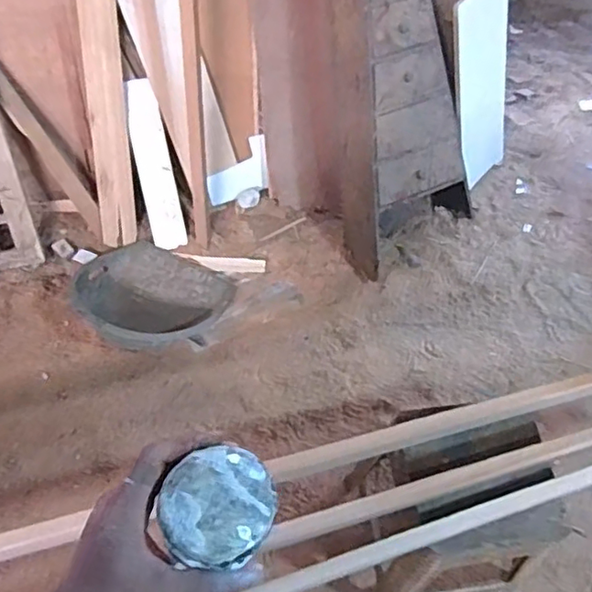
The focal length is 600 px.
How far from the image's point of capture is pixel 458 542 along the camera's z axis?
1056mm

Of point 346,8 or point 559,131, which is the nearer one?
point 346,8

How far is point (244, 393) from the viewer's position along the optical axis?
1.676 m

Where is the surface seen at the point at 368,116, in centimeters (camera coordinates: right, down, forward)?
(20.3, -49.9, 165.8)

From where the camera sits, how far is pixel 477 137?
2078 mm

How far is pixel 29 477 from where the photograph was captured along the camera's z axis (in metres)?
1.548

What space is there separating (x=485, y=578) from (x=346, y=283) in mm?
878

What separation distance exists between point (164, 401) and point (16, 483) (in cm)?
42.4

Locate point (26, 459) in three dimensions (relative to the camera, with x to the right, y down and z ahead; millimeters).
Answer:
(-710, 430, 1566)

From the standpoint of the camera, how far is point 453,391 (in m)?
1.706

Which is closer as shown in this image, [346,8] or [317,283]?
[346,8]

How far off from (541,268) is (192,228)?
1128mm

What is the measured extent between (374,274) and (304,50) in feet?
2.380

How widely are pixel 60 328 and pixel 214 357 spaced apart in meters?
0.472

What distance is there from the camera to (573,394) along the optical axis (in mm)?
1148

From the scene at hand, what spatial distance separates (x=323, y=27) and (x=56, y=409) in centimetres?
133.7

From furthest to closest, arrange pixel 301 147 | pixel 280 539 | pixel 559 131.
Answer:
pixel 559 131 > pixel 301 147 > pixel 280 539

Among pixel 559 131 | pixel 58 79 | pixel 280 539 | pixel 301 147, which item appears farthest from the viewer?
pixel 559 131

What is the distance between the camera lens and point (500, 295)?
1.876m

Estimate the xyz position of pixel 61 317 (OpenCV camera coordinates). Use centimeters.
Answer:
(-70.5, 6.5, 179.1)

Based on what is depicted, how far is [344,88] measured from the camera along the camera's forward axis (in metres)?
1.715

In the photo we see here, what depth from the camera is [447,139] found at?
1.776 metres
